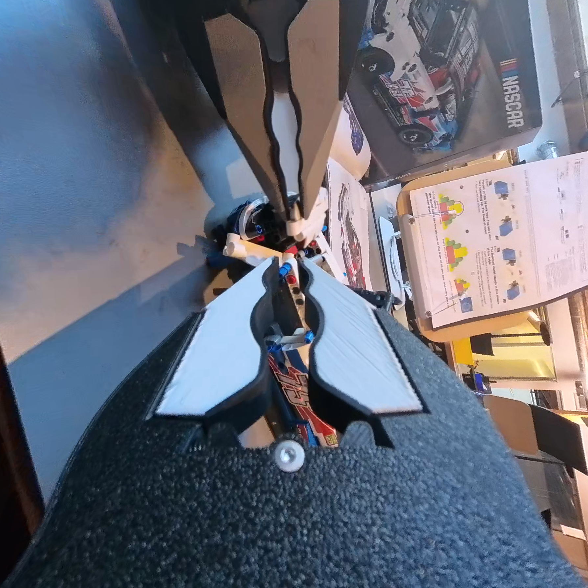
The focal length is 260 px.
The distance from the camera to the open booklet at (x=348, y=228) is 39.3 cm.
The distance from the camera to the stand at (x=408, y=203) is 51.9 cm.
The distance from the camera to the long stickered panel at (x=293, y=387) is 18.6 cm.
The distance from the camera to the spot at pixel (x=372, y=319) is 9.3 cm.
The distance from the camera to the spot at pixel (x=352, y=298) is 10.4 cm.
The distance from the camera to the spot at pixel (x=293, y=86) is 13.3 cm.
